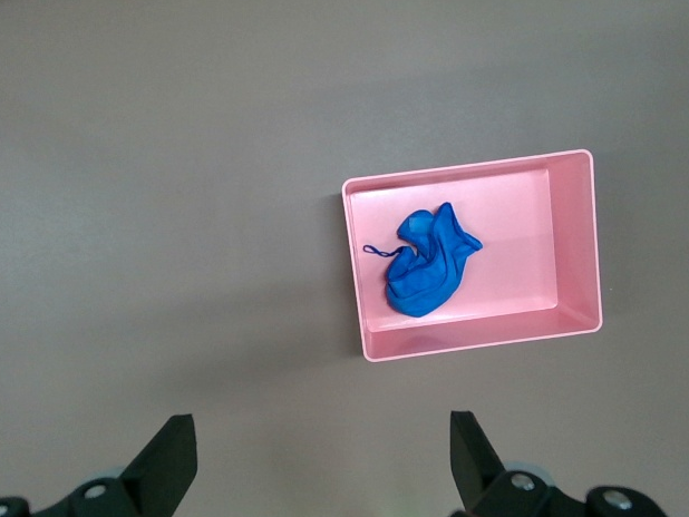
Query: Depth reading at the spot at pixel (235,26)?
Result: 61.5 cm.
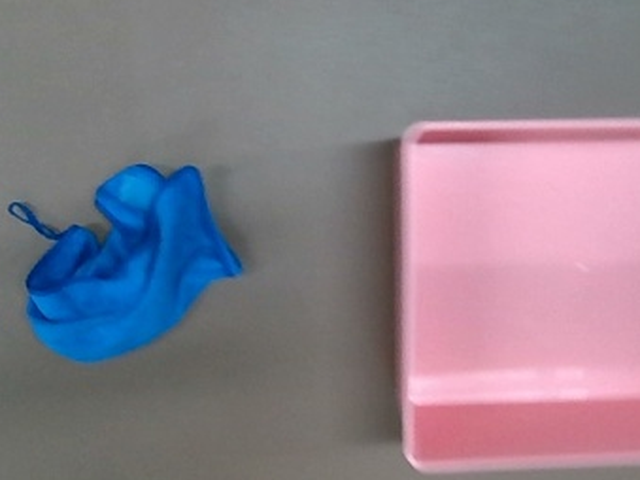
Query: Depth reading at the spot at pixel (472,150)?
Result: 57.8 cm.
